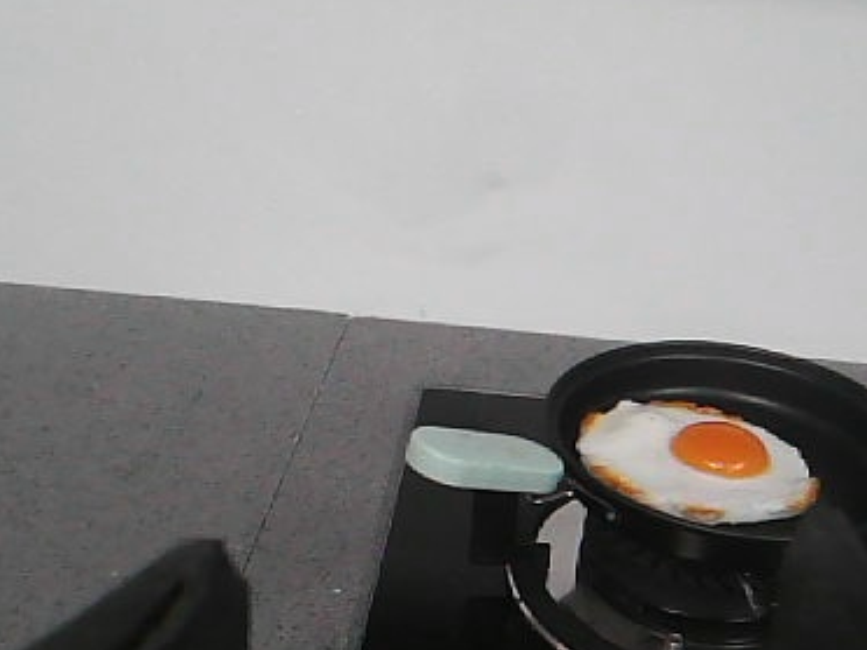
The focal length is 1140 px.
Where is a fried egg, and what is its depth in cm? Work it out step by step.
Position in the image: (691, 460)
Edge pixels: (581, 433), (816, 492)
Span in the image = √((816 - 581)² + (492 - 433)²) = 242 px
Actual span ≈ 10.4 cm
Depth = focal length · actual span / span in the image = 1140 · 10.4 / 242 = 49.0 cm
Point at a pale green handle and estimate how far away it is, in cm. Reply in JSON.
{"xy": [453, 455], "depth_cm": 40.1}
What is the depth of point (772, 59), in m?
0.69
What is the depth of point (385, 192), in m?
0.74
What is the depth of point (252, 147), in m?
0.72
